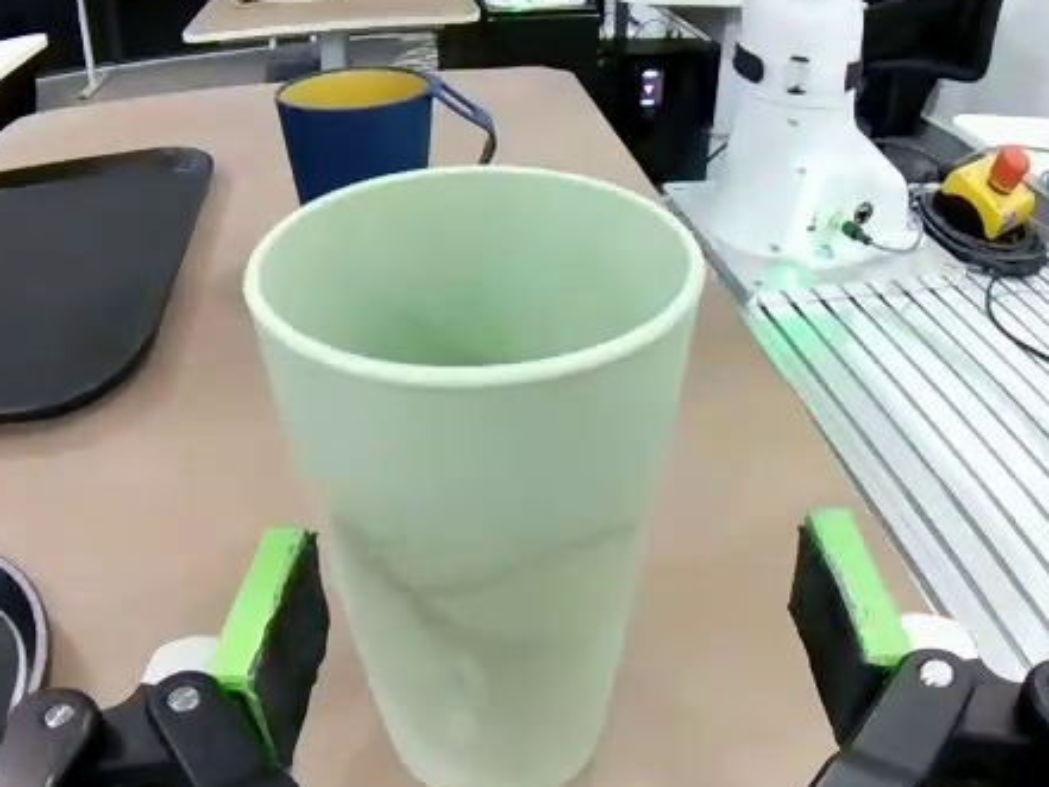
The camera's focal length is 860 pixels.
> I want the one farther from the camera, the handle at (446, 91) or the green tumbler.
the handle
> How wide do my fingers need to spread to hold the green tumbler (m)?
roughly 0.071 m
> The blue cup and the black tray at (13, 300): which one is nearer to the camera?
the blue cup
